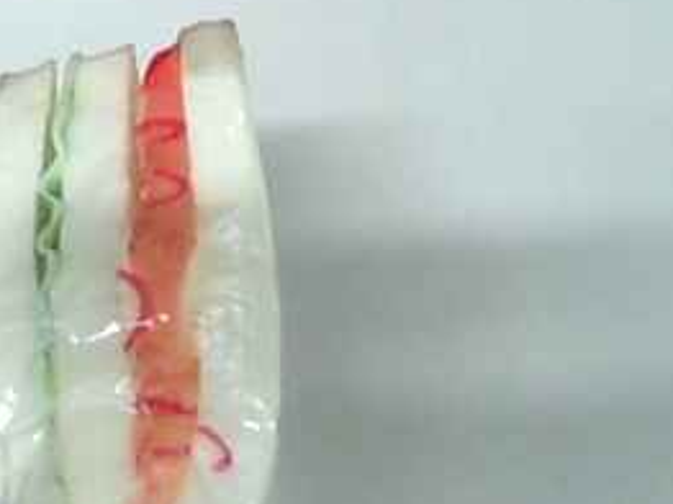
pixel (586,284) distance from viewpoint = 33.1 cm
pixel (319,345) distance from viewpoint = 32.5 cm
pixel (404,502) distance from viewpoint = 33.8 cm
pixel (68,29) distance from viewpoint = 29.8 cm
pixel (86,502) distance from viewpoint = 13.0 cm
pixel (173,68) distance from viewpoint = 17.0 cm
